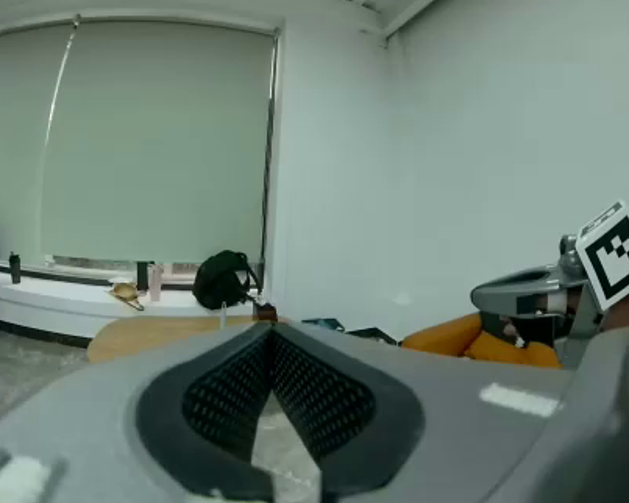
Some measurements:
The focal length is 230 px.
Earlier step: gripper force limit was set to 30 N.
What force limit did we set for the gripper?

The gripper force limit was set to 30 N.

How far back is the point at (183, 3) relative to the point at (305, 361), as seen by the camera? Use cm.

approx. 89.9 cm

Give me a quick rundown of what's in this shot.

A wrist-view of black gripper fingers in a white-walled room, with a black bag and bottles by a window and another gray device with a black-and-white marker on the right.

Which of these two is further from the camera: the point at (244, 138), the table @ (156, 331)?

the point at (244, 138)

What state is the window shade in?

Pulled down almost all the way

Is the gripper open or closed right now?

The black fingers are touching or nearly touching at the tips, so it looks closed.

